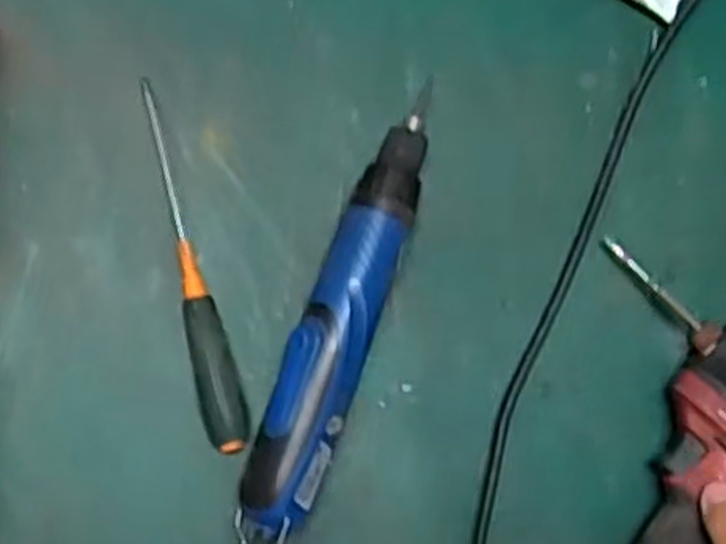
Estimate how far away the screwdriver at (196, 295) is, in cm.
54.8
